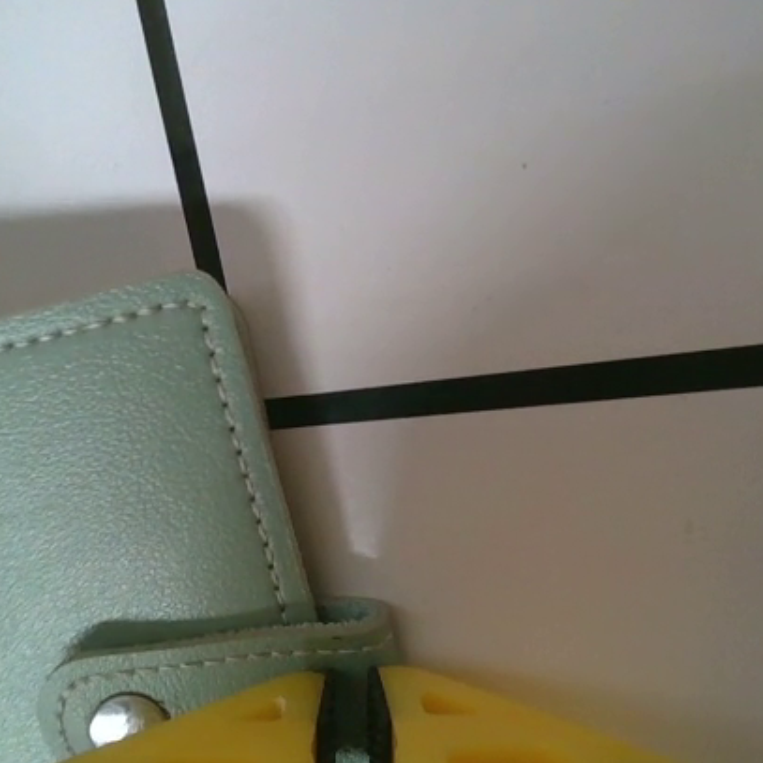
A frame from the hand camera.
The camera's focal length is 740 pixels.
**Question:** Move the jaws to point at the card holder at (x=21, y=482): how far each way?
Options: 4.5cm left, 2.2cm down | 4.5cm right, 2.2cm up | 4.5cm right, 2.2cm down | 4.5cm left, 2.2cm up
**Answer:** 4.5cm left, 2.2cm up

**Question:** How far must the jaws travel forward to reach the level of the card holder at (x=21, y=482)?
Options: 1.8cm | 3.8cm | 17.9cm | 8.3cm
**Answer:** 1.8cm

